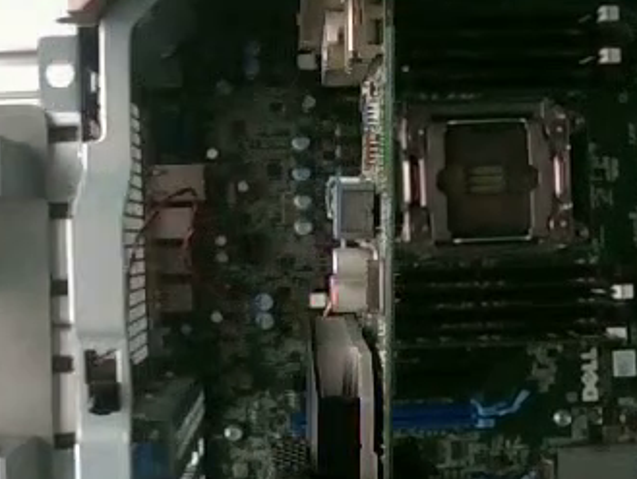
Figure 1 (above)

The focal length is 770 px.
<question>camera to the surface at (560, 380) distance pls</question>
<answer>Approx. 0.384 meters.</answer>
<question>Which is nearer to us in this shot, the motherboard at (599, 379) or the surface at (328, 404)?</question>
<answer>The surface at (328, 404).</answer>
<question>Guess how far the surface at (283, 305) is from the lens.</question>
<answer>Approx. 0.379 meters.</answer>
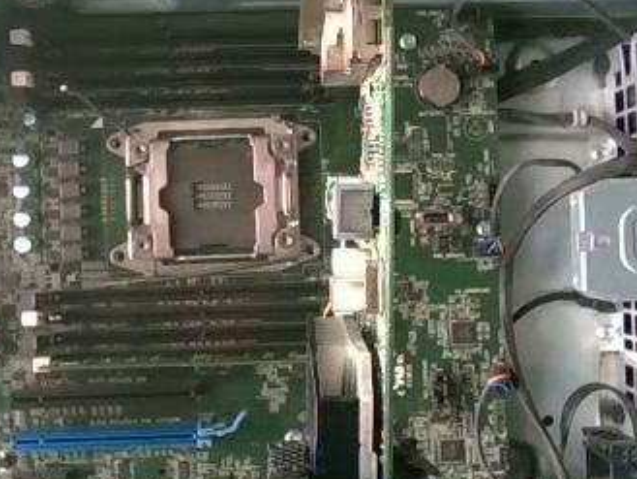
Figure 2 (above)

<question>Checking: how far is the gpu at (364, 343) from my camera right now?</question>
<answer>Approx. 0.149 meters.</answer>
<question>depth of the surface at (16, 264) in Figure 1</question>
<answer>Approx. 0.392 meters.</answer>
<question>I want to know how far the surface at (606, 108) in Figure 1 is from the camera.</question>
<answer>Approx. 0.385 meters.</answer>
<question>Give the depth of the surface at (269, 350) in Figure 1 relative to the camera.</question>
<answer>Approx. 0.380 meters.</answer>
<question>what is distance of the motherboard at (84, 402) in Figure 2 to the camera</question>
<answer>Approx. 0.372 meters.</answer>
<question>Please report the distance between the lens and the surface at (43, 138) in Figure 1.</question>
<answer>Approx. 0.393 meters.</answer>
